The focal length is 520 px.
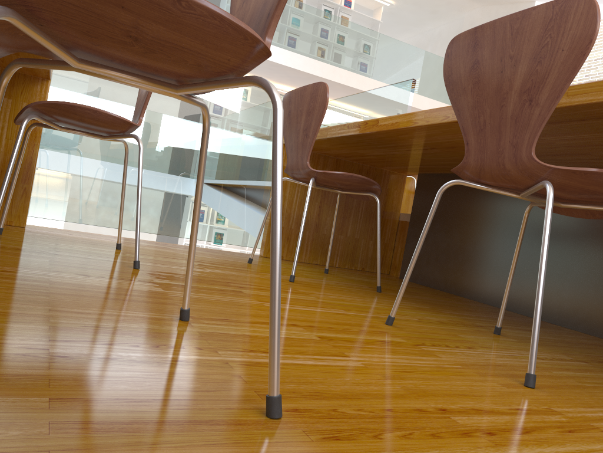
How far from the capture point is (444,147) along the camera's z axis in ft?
6.13

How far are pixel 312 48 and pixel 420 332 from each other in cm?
711

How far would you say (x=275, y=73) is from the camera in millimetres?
7962

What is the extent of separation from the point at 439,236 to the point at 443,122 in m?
1.10

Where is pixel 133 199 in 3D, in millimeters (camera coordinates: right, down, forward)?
(-727, -116, 2258)

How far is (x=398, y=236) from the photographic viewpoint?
2.86 metres

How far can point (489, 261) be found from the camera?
7.26ft

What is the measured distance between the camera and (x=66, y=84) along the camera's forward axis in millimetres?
2084

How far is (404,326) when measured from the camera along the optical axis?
1272 millimetres

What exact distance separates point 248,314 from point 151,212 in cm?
137

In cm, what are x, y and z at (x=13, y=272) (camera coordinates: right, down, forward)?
(-59, 9, 108)

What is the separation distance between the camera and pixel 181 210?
2.37 m

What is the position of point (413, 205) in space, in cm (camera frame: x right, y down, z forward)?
(58, -11, 272)

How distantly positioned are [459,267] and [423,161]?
51 centimetres

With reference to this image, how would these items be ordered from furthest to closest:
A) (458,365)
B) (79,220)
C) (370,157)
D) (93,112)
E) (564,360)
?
(370,157) → (79,220) → (93,112) → (564,360) → (458,365)

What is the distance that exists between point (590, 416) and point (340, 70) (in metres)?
7.54

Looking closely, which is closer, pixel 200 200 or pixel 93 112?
pixel 200 200

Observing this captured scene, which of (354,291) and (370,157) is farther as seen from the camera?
(370,157)

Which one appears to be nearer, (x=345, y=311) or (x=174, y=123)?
(x=345, y=311)

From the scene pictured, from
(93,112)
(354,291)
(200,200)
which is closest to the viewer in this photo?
(200,200)

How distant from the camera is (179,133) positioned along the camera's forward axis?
233 centimetres

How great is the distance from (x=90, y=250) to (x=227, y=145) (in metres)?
0.99

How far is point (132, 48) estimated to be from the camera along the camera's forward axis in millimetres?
562
